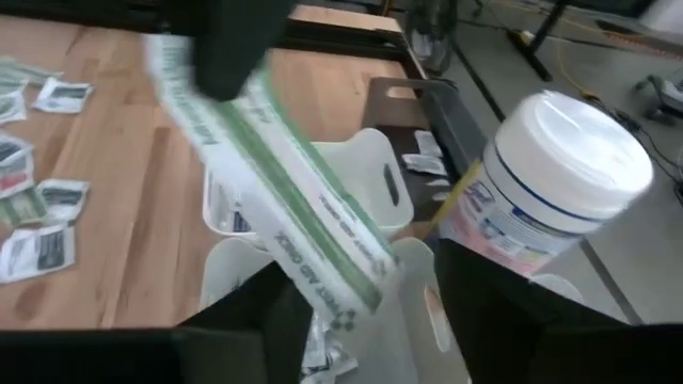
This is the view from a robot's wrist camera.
### How far off are the gripper fingertips from the green-and-white strip near (271, 182) in centimeters? Number only.
4.5

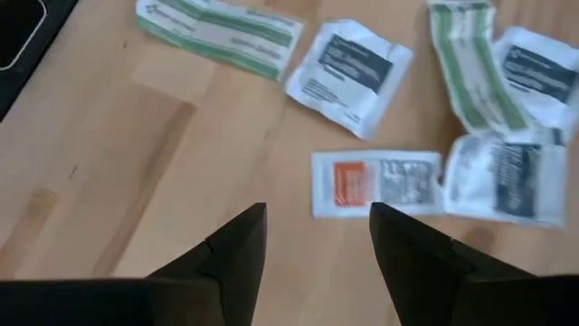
### How far off are the gripper fingertips from the orange-marked sachet in centimeters? Number only.
4.7

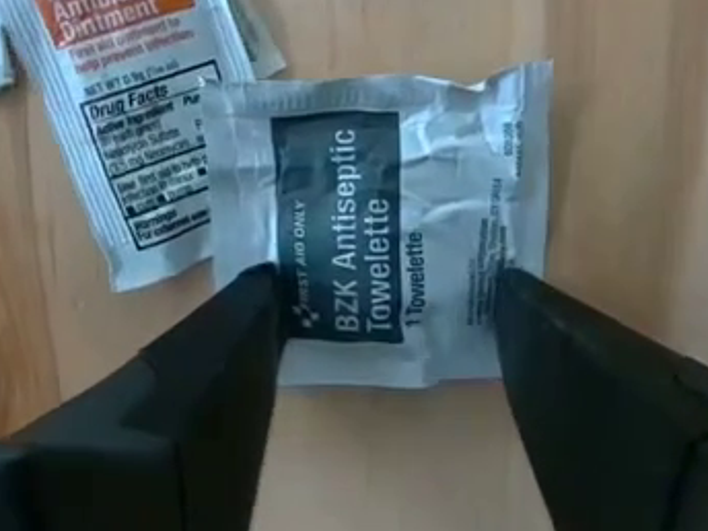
### How far off are the gripper fingertips from the white BZK towelette sachet near (375, 217) in centimeters? Number only.
1.7

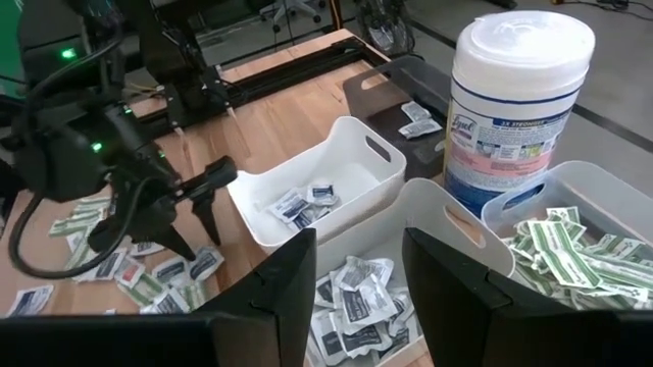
### How far off are the gripper fingertips from the lidded wipes canister near (520, 97) in centimeters? Number only.
22.6

